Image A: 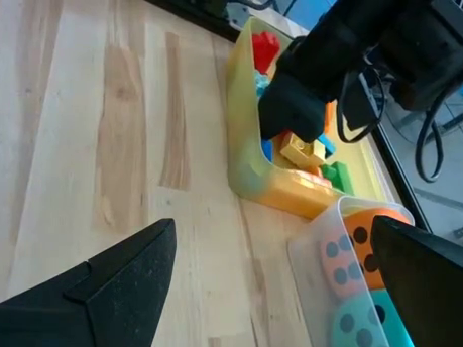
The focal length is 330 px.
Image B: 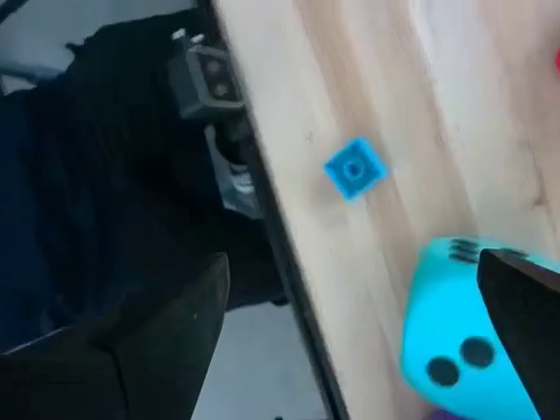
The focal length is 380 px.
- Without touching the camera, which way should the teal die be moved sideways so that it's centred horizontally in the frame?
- Left
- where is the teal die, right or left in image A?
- Right
